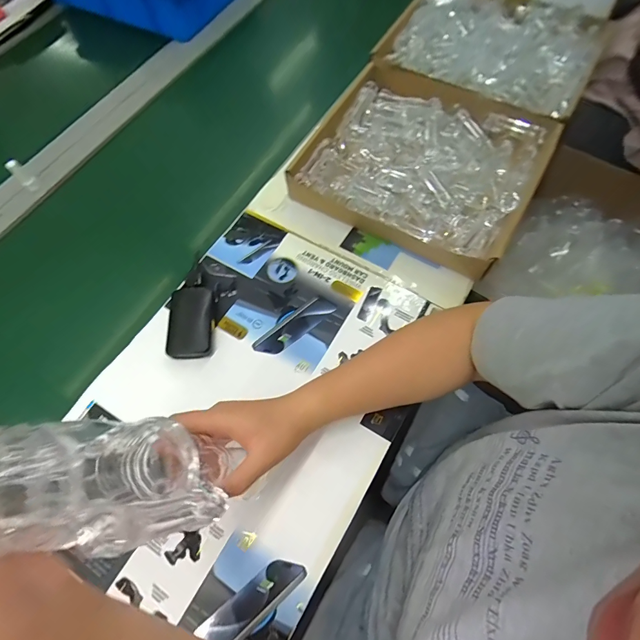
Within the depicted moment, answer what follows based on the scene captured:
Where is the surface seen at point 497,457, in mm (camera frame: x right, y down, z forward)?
(152, 118, 315)

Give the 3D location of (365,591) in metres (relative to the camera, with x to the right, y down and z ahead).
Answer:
(0.058, 0.347, 0.470)

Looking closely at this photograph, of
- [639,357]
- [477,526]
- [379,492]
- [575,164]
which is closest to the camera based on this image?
[639,357]

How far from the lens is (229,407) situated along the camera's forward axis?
1.099 ft

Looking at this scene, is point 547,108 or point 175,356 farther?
point 547,108

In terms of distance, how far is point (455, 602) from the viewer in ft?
0.873

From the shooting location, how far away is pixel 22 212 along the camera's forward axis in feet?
1.877

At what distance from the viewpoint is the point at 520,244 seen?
27.56 inches

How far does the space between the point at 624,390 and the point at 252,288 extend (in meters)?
0.396

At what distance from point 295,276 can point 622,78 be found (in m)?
0.765

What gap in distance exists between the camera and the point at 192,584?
1.182ft

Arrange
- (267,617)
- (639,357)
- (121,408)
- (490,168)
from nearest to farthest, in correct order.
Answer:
(639,357) < (267,617) < (121,408) < (490,168)

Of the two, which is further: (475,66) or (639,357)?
(475,66)

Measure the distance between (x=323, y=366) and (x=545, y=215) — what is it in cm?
58.9

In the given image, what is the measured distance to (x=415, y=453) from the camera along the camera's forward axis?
54.8 cm

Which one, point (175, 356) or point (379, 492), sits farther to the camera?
point (379, 492)

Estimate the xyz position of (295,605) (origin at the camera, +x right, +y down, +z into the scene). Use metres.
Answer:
(-0.024, 0.273, 0.352)

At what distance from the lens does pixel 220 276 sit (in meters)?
0.508

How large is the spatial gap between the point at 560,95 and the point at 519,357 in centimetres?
46.9

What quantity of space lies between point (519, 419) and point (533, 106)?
1.538 feet

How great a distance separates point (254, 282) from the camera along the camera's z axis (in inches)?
19.67

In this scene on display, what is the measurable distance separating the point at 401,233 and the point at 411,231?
20 mm

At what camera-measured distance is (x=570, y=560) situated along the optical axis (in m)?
0.215
